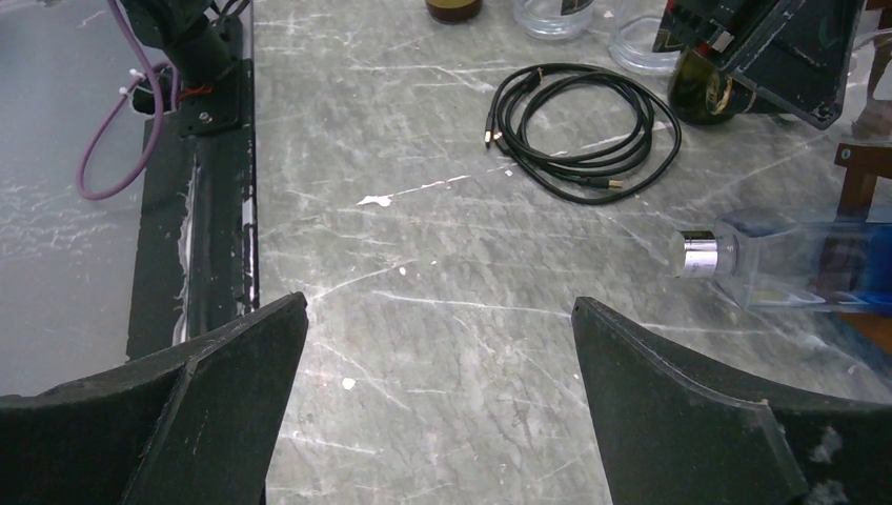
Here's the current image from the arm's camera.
(1) Straight-line distance from the fingertips of the gripper to the silver cap at (692, 246): greater than 50 cm?
Solution: no
(2) Need to move the gripper away from the bottle at (785, 258) — which way sideways should it go?
Solution: left
(3) Would 20 cm of travel straight ahead put the fingertips further forward than the bottle at (785, 258)?
Solution: yes
